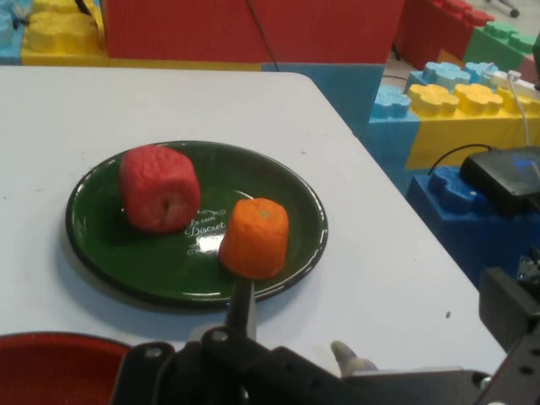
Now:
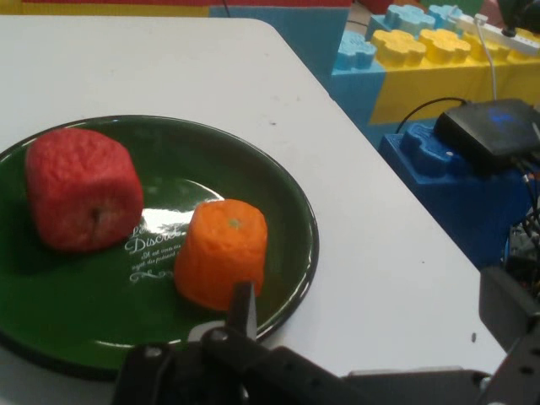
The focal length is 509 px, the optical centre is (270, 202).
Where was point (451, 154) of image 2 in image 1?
[475, 194]
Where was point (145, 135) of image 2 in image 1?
[203, 155]
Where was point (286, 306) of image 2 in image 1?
[298, 274]
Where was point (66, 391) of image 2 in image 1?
[141, 318]
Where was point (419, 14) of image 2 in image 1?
[455, 71]
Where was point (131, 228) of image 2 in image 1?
[190, 219]
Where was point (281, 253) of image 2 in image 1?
[299, 242]
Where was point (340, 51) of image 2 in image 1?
[377, 102]
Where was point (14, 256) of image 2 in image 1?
[109, 233]
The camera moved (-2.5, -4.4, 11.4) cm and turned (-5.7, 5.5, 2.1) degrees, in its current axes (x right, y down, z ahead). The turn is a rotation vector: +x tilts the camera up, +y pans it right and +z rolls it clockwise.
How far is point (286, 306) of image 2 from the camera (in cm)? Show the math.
Match in image 1: (298, 274)
Lens distortion: small
Corrected for the turn = (298, 274) rotated by (5.7, -5.5, -2.1) degrees = (251, 223)
Parallax in y = 223 - 306 = -83 px
Pixels from centre = 223 - 202 = 21 px
Depth = (focal length * move down - pixels from centre * move ahead) / parallax = (509 * (-4.4) - 21 * 11.4) / (-83) = (-2239.6 - 239.4) / (-83) = -2479 / (-83) = 29.9 cm
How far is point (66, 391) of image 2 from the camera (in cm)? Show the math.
Match in image 1: (141, 318)
Lens distortion: small
Corrected for the turn = (141, 318) rotated by (5.7, -5.5, -2.1) degrees = (94, 274)
Parallax in y = 274 - 391 = -117 px
Pixels from centre = 274 - 202 = 72 px
Depth = (focal length * move down - pixels from centre * move ahead) / parallax = (509 * (-4.4) - 72 * 11.4) / (-117) = (-2239.6 - 820.8) / (-117) = -3060.4 / (-117) = 26.2 cm
